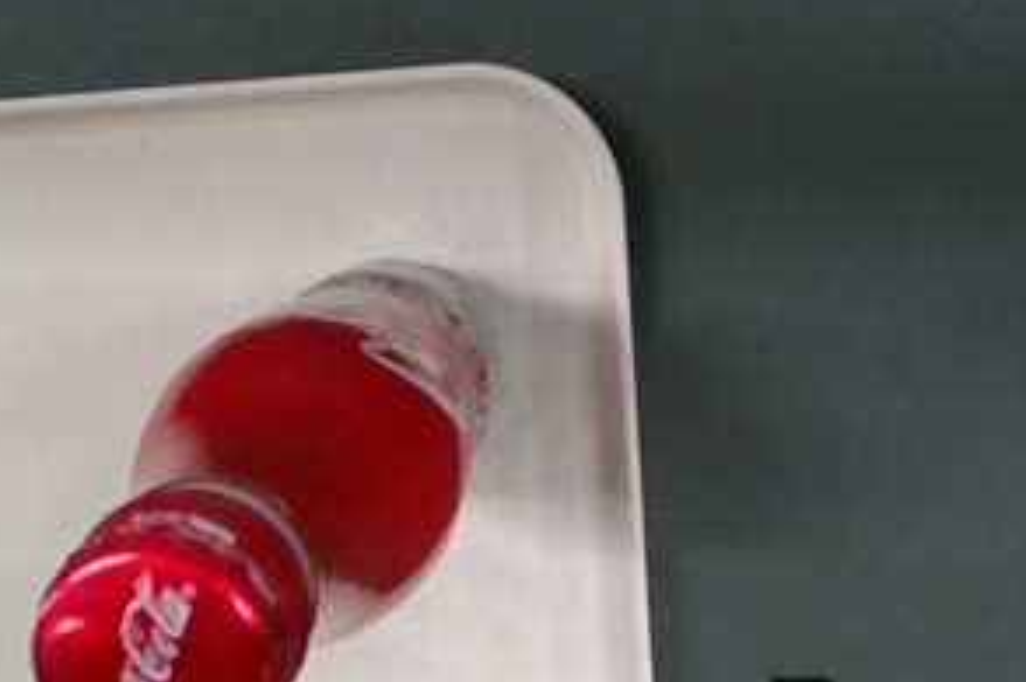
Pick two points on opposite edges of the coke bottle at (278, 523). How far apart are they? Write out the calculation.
Physical span ≈ 4.7 cm
Edges: (163, 396), (368, 621)
Apparent span = √((368 − 163)² + (621 − 396)²) = 304 px
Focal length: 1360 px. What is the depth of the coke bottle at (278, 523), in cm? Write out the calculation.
Depth = focal length × physical span ÷ apparent span = 1360 × 4.7 ÷ 304 = 21.0 cm
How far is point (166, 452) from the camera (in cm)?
19.9
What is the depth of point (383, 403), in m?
0.21
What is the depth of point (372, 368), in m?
0.21
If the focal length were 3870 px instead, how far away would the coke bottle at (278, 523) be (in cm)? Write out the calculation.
Depth = focal length × physical span ÷ apparent span = 3870 × 4.7 ÷ 304 = 59.8 cm
